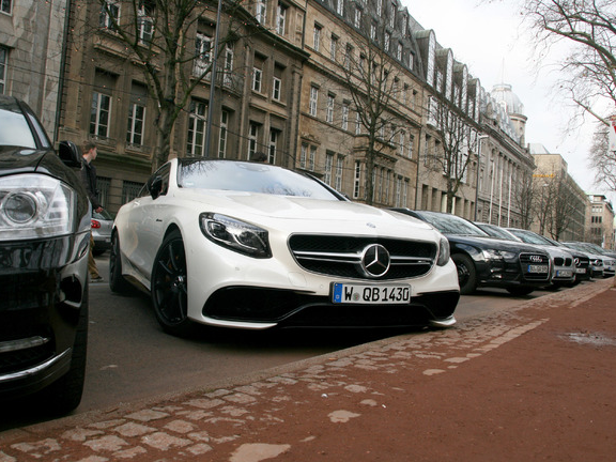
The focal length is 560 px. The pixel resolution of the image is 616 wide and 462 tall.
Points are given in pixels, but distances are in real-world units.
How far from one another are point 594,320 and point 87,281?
19.6 feet

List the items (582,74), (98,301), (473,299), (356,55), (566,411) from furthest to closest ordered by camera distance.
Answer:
(356,55) > (582,74) > (473,299) > (98,301) > (566,411)

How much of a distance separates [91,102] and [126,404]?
73.5 feet

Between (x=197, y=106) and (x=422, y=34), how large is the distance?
3016 centimetres

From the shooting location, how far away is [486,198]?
228 ft

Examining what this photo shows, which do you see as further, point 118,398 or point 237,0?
point 237,0

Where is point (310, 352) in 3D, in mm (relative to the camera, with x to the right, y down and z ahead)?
(19, 885, 4051)

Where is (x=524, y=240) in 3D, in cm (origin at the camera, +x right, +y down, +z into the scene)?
(591, 25, 1525)

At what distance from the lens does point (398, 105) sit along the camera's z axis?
45432 millimetres

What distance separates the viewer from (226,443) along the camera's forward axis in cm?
201

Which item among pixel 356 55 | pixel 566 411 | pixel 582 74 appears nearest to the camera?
pixel 566 411

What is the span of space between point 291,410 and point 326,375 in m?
0.63

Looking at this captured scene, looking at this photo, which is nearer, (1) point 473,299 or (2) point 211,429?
(2) point 211,429

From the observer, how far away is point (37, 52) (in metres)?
20.4

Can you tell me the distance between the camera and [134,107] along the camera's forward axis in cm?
2446

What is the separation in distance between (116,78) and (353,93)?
11.7 metres

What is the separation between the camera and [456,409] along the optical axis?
254 cm

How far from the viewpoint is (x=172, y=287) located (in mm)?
4051

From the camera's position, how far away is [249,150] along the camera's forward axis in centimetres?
3193

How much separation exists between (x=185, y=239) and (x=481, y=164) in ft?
221

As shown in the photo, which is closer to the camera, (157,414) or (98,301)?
(157,414)

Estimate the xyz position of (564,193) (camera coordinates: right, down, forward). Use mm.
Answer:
(29089, -4314, 63467)

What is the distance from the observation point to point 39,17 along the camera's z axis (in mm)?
20371
